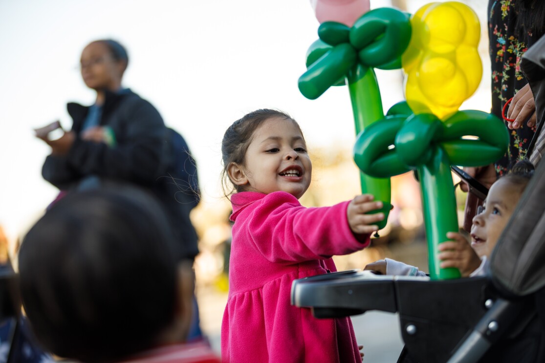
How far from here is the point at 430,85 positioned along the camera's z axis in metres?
1.27

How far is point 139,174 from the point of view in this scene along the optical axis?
2.62 m

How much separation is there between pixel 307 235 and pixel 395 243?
9843 mm

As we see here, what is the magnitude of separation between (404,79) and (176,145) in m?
1.67

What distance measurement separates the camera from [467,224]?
1.86 meters

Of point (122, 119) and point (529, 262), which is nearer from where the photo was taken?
point (529, 262)

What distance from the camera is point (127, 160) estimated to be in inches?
103

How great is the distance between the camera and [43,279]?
3.23 ft

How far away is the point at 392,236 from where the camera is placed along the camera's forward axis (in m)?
10.9

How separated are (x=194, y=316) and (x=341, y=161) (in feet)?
34.5

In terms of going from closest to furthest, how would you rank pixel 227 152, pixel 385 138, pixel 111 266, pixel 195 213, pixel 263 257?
1. pixel 111 266
2. pixel 385 138
3. pixel 263 257
4. pixel 227 152
5. pixel 195 213

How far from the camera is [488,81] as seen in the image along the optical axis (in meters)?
3.48

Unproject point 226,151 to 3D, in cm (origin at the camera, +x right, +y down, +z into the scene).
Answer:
(-16, -10, 200)

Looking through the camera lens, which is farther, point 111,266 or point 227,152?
point 227,152

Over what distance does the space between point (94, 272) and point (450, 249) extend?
72 cm

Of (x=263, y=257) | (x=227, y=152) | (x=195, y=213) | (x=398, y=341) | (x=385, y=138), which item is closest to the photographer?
(x=385, y=138)

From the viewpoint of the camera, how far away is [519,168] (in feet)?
5.07

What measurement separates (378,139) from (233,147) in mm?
781

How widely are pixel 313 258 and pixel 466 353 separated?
49cm

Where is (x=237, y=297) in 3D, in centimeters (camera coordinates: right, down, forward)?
(-10, 33, 167)

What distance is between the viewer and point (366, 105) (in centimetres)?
138

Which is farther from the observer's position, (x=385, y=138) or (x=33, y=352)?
(x=33, y=352)

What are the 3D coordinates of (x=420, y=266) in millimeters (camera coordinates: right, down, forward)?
(2146, 1244, 8398)
